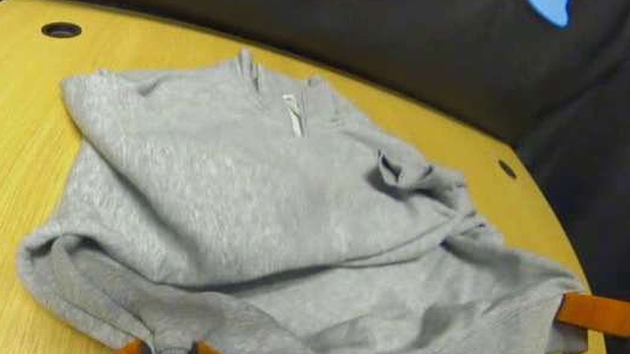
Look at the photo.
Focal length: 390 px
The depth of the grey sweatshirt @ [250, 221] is 23.3 centimeters.
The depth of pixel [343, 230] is 28.4 centimeters.
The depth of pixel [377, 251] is 29.0 centimeters.
